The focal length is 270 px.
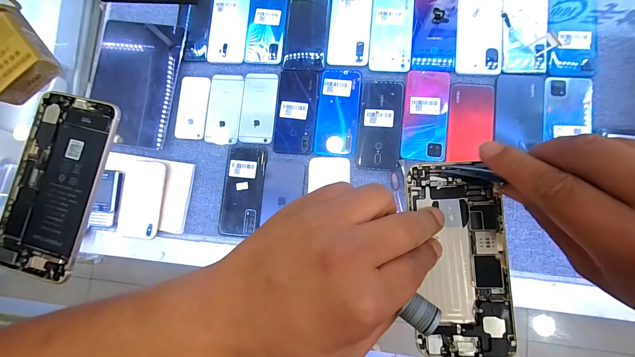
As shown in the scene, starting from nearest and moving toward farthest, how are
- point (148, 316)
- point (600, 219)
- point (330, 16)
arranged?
1. point (600, 219)
2. point (148, 316)
3. point (330, 16)

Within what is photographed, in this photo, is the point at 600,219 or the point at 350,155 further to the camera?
the point at 350,155

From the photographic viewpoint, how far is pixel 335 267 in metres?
0.133

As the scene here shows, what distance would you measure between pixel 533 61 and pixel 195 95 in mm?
606

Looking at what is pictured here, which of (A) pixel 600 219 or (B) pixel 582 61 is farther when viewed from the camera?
(B) pixel 582 61

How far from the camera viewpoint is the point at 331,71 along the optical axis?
0.507 metres

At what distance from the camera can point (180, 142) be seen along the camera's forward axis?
0.526m

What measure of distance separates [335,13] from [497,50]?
11.52 inches

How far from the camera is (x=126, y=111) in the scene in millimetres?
738

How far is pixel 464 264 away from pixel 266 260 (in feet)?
0.476

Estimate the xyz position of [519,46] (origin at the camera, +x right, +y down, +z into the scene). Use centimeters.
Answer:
(34.6, -22.7, 47.2)

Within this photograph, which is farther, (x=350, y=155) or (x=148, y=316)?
(x=350, y=155)

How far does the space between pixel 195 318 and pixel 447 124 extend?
46.6 cm

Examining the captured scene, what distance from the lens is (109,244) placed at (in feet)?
1.708

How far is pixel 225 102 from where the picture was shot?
0.521 m

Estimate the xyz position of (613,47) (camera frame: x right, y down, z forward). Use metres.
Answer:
(0.500, -0.221, 0.464)

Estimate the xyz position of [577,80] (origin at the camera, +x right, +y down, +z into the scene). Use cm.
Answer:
(43.1, -16.3, 45.5)

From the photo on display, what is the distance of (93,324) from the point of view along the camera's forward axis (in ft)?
0.535

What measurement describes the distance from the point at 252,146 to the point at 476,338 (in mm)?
424

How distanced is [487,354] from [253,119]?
1.525 ft

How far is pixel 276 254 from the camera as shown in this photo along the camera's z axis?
0.491ft

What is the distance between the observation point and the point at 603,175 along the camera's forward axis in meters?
0.138

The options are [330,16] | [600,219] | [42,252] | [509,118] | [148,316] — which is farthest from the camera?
[330,16]
